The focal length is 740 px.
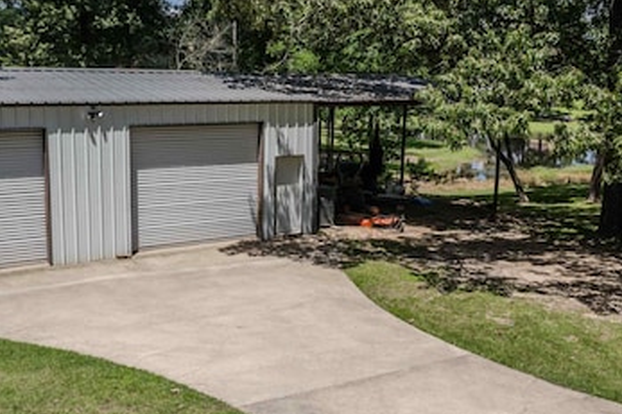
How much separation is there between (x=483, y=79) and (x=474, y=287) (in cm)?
326

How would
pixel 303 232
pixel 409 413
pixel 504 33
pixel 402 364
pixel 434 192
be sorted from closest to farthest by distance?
pixel 409 413, pixel 402 364, pixel 504 33, pixel 303 232, pixel 434 192

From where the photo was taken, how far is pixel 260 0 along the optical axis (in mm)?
15528

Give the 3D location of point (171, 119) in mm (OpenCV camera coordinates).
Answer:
(-2637, -1651, 13682)

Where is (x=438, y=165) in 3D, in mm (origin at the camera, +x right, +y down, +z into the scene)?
(5391, -1761, 31946)

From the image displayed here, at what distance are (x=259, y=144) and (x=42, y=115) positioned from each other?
14.9ft

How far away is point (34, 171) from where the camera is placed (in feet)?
40.9

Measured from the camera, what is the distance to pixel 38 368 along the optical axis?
25.2 ft

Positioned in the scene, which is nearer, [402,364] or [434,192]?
[402,364]

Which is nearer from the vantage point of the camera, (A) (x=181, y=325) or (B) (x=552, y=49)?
(A) (x=181, y=325)

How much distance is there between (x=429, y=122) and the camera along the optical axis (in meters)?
11.8

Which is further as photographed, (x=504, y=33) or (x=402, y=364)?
(x=504, y=33)

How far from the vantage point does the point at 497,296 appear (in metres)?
11.3

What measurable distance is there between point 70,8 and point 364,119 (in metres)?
11.0

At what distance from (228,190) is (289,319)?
5418mm

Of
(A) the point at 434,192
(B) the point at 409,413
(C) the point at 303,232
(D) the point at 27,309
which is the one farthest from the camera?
(A) the point at 434,192

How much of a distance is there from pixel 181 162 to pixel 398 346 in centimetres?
671

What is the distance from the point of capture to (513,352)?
30.3ft

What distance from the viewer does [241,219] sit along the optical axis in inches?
598

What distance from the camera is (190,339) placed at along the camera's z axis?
9.06m

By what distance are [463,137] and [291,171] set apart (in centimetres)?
504

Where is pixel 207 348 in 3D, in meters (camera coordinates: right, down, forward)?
(-1.25, 1.69, 8.73)

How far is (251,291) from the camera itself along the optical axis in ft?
37.6
